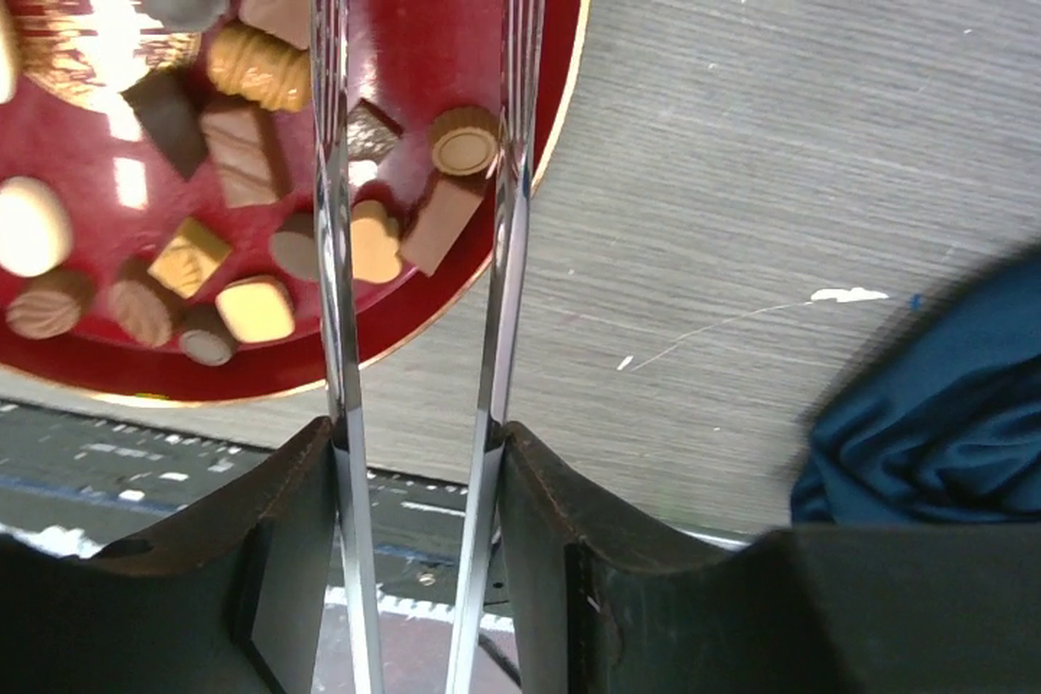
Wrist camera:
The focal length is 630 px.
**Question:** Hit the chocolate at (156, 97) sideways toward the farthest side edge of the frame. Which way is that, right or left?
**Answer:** right

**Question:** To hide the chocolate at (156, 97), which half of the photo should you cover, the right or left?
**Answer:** left

